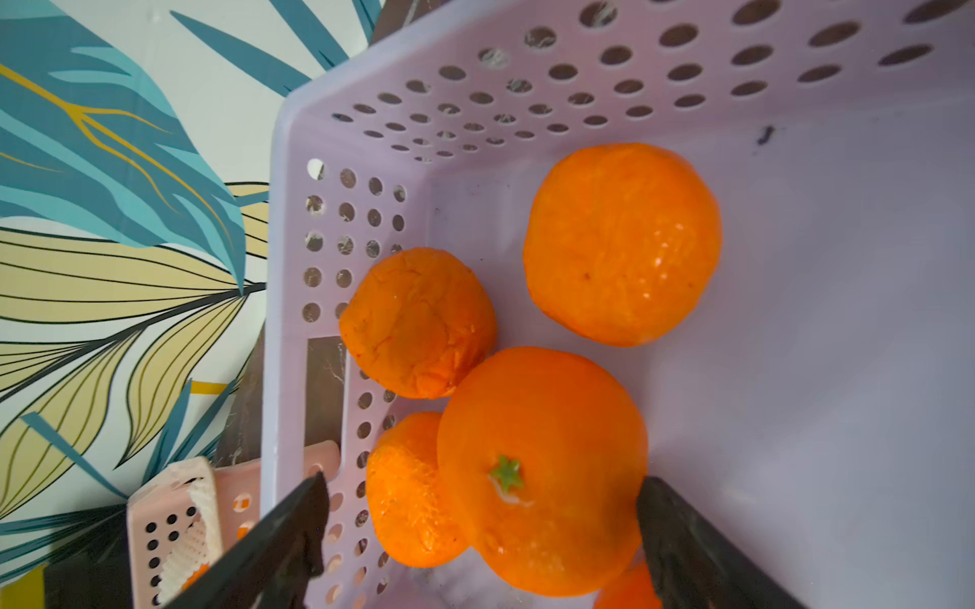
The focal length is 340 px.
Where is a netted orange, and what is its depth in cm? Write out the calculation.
Pixel: (418, 328)
Endpoints: (373, 378), (466, 267)
Apparent size = √((466 - 373)² + (378 - 267)²) = 145 px
Physical size ≈ 5.8 cm
Distance from the camera = focal length × physical size / apparent size = 340 × 5.8 / 145 = 13.6 cm
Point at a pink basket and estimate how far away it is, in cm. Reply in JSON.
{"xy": [804, 396], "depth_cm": 10.8}
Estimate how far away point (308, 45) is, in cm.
25.0
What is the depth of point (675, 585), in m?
0.08
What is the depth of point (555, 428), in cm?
10.3
